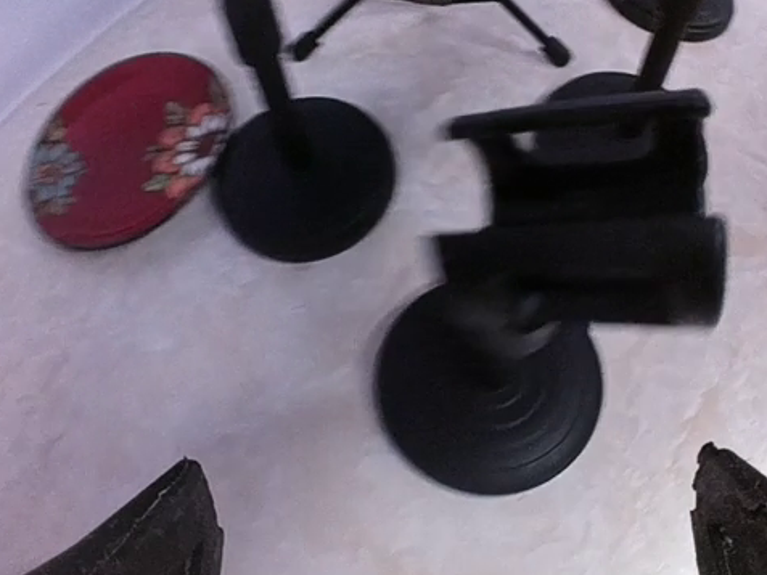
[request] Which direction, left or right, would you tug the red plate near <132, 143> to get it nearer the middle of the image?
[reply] right
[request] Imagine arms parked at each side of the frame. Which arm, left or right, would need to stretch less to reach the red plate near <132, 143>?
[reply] left
